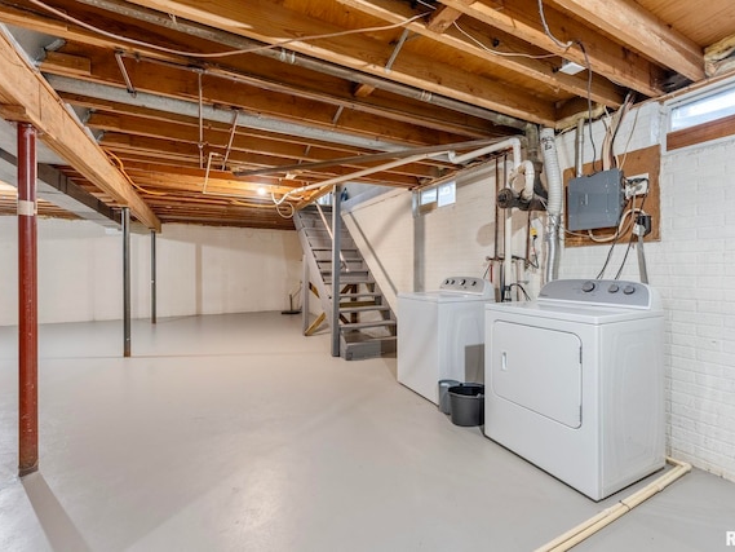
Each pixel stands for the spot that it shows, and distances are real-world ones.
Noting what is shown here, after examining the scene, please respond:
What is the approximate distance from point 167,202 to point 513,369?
578 cm

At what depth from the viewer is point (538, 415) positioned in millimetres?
2049

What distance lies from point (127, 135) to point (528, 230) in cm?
356

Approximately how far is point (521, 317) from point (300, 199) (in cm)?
452

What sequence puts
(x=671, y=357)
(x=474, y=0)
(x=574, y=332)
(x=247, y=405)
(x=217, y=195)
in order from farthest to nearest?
(x=217, y=195), (x=247, y=405), (x=671, y=357), (x=574, y=332), (x=474, y=0)

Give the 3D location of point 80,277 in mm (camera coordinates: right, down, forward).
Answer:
(-5562, 23, 7313)

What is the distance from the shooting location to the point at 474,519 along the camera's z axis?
1.67m

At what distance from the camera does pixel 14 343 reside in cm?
538

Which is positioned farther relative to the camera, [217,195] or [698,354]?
[217,195]

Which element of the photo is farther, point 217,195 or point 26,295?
point 217,195

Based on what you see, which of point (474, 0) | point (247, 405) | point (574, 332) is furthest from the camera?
point (247, 405)

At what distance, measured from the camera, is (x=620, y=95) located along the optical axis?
242cm

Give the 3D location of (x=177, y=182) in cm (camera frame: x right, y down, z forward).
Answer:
(-234, -115, 463)

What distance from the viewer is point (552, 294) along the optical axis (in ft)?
8.15

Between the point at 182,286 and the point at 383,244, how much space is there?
4962 mm

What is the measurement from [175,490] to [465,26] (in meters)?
2.75

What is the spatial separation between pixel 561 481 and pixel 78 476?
2.60 metres

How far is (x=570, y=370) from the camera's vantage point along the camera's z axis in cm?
186

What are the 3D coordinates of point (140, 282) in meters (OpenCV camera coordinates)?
(-4.71, 0.13, 7.79)

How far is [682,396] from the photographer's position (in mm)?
2153

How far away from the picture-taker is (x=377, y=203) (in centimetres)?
579

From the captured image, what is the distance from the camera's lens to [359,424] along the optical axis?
267 cm

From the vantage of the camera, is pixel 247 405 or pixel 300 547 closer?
pixel 300 547
